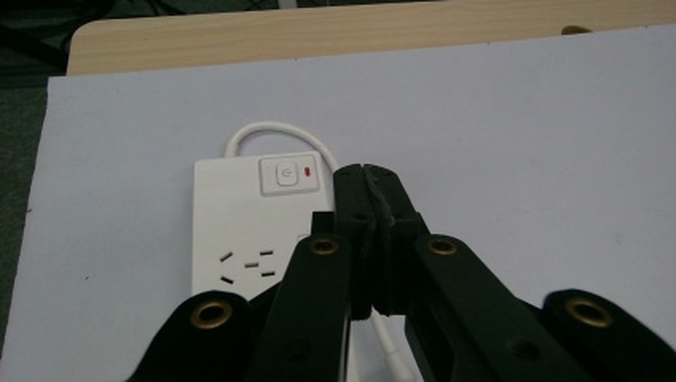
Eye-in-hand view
Point to a switch.
(289,174)
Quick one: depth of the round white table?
This photo doesn't show any round white table.
I want to know how far the surface at (630,109) is from the camera.
Around 328mm
Estimate how far from the lens the surface at (593,249) is.
Around 255mm
